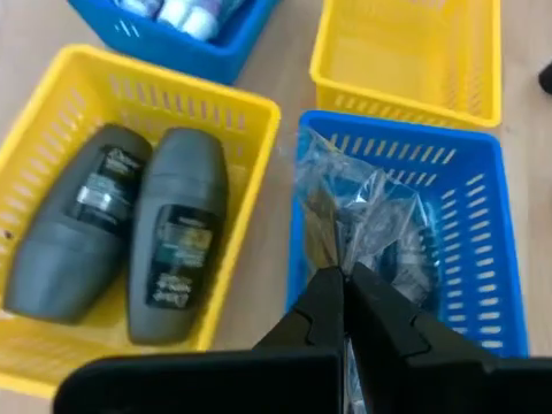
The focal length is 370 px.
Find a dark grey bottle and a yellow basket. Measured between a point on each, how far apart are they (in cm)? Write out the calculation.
Dark grey bottle: pixel (183, 201), depth ≈ 18.1 cm
Yellow basket: pixel (6, 351), depth ≈ 15.6 cm
Difference in the image plane ≈ 9.3 cm
Depth difference = 18.1 - 15.6 = 2.5 cm
Total distance = √(difference in the image plane² + depth difference²) = √(9.3² + 2.5²) = 9.6 cm
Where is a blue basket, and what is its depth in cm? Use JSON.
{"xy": [441, 160], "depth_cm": 21.7}
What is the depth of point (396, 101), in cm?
20.6
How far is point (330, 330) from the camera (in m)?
0.066
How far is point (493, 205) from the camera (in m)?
0.202
